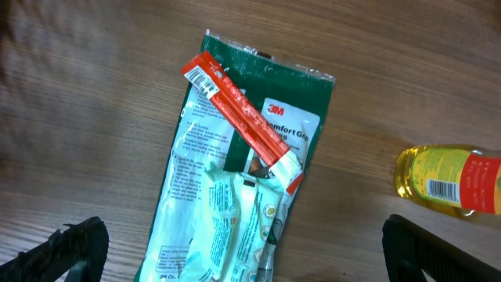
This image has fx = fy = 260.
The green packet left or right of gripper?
right
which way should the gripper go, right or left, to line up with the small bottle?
right
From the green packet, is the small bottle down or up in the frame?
down
